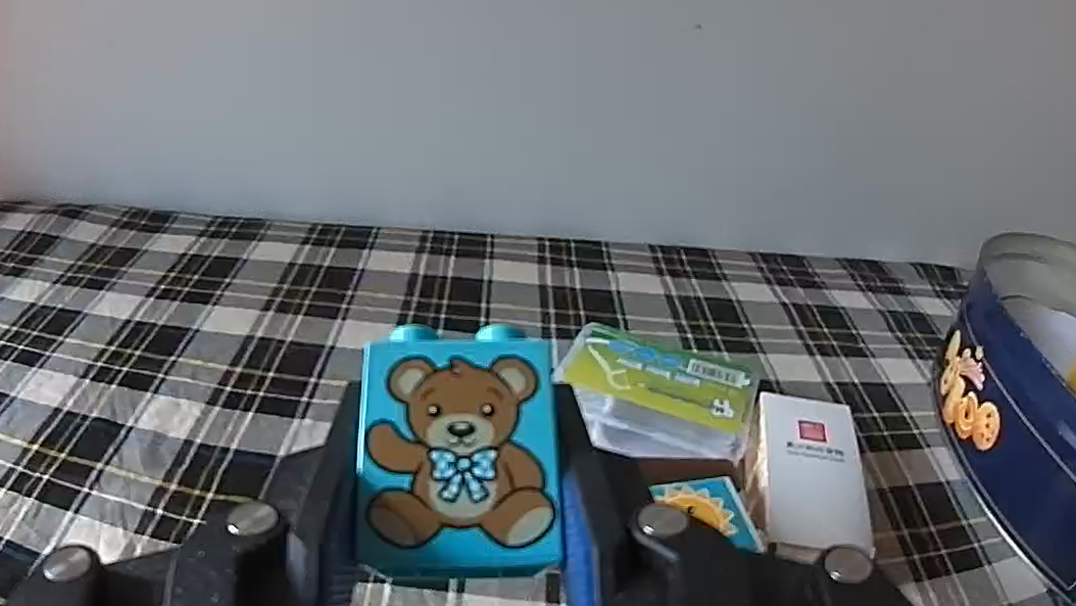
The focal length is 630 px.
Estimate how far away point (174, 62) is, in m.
0.356
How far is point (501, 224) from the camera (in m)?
0.386
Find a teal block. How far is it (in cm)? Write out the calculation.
Pixel: (455, 448)
Edge pixels: (357, 454), (556, 451)
Apparent span = sqrt((556 - 357)^2 + (454 - 451)^2) = 199 px
Physical span: about 3.2 cm
Distance = focal length * physical span / apparent span = 630 * 3.2 / 199 = 10.1 cm
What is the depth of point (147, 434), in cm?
21.7
